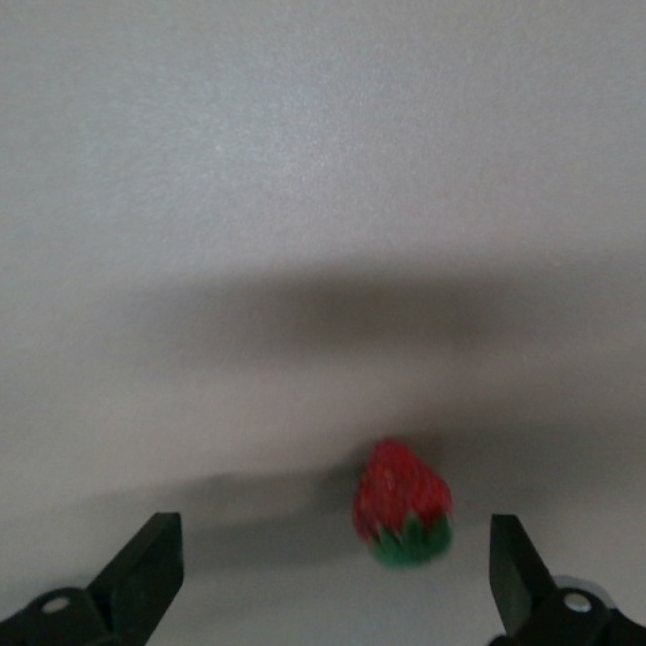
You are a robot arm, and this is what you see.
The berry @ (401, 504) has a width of 3.2 cm.
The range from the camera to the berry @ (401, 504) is 16.1 cm.
